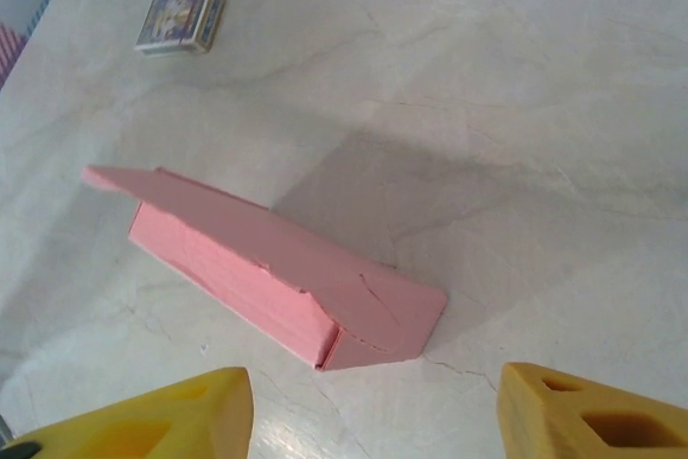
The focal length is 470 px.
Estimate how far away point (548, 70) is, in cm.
28.8
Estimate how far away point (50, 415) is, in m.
0.40
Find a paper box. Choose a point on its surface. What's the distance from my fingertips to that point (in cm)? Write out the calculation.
Where the fingertips would meet: pixel (373, 392), depth: about 9.3 cm
Paper box: pixel (336, 306), depth: about 15.9 cm
Ahead = object depth - fingertip depth = 15.9 - 9.3 = 6.6 cm
Right of the fingertips: about -1.2 cm
Down from the fingertips: about -0.4 cm
Total distance = sqrt(ahead^2 + right^2 + down^2) = sqrt(6.6^2 + (-1.2)^2 + (-0.4)^2) = 6.7 cm
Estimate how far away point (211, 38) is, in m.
0.44
